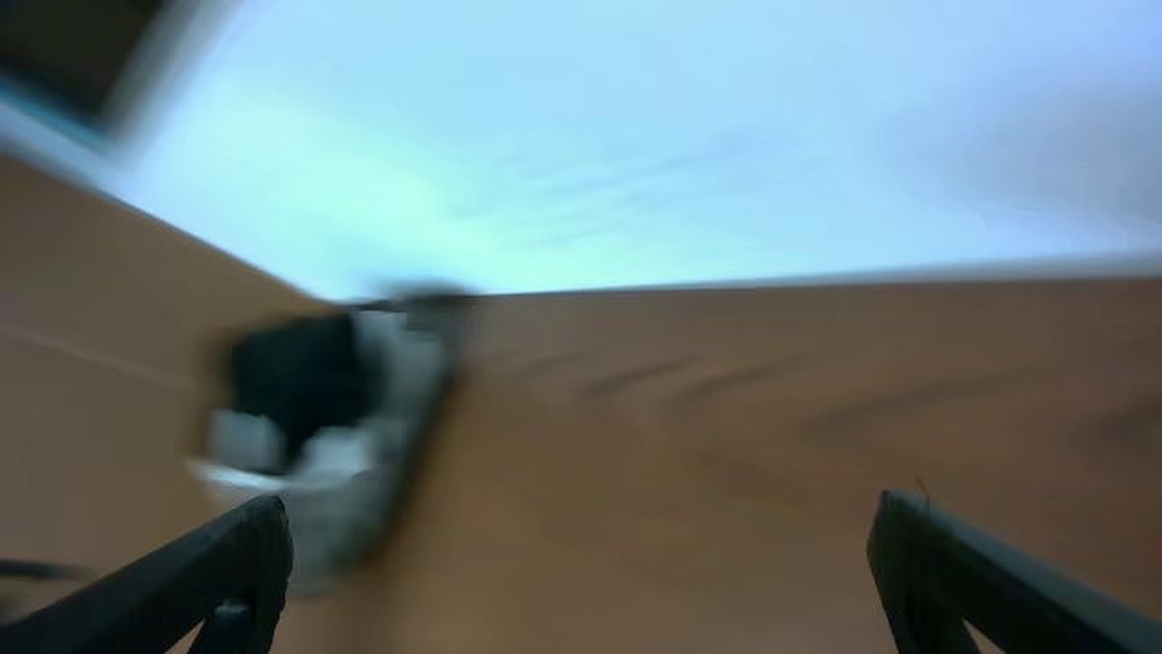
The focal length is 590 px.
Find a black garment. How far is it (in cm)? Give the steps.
Location: (300, 378)
Edge pixels: (238, 411), (366, 370)
Span in the image = sqrt((366 - 238)**2 + (411 - 370)**2) = 134 px
Real span ~ 14.4 cm
Distance = focal length * real span / span in the image = 590 * 14.4 / 134 = 63.4 cm
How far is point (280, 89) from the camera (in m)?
0.40
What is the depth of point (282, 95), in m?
0.41
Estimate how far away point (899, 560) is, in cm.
8.6
